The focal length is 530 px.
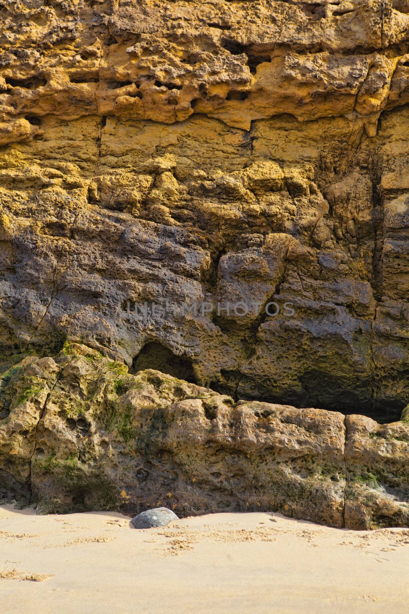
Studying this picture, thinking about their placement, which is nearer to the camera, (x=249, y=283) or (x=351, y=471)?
(x=351, y=471)

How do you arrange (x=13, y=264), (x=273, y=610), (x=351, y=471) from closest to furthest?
1. (x=273, y=610)
2. (x=351, y=471)
3. (x=13, y=264)

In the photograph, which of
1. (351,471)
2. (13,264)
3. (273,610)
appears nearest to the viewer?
(273,610)

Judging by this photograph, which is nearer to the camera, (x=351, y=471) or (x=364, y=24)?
(x=351, y=471)

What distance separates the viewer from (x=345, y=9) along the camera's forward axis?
721cm

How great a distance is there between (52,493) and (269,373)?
9.25 ft

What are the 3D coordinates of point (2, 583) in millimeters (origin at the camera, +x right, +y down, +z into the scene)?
(-1070, 1461, 2801)

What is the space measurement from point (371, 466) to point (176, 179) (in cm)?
440

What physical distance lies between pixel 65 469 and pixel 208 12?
6.29 m

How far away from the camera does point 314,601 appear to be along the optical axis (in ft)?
8.04

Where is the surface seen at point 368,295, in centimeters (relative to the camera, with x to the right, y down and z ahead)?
(204, -14, 655)

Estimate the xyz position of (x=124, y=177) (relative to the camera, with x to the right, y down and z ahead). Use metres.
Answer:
(-1.06, -1.72, 7.03)

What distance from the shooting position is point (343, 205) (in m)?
6.99

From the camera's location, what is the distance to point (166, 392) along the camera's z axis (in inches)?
206

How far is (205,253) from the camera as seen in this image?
22.2 ft

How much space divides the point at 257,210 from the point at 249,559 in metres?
4.62

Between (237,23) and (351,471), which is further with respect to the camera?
(237,23)

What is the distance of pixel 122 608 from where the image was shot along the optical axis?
244 centimetres

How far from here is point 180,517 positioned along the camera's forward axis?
180 inches

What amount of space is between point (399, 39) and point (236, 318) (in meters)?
4.31

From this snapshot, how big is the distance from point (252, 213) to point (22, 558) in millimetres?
4853

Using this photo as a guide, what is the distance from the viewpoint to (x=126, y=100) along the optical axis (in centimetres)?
712

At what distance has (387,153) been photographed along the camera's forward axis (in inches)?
275
